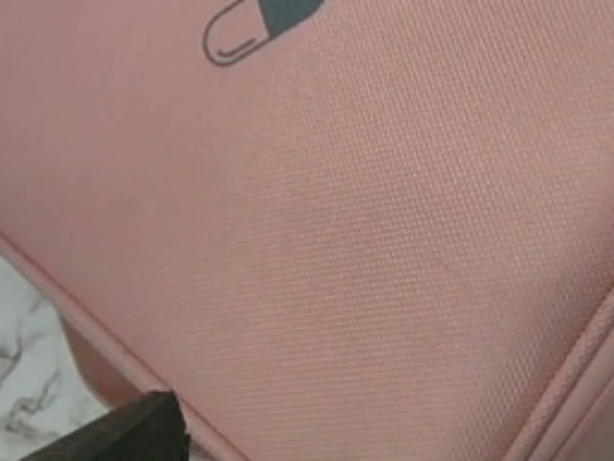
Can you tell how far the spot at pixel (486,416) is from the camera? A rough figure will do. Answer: 21 centimeters
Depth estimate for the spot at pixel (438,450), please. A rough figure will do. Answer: 21 centimeters
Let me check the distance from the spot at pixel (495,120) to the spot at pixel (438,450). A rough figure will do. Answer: 8 centimeters
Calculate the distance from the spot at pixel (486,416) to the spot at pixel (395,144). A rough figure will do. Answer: 7 centimeters
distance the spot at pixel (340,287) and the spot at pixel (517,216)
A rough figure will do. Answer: 5 centimeters
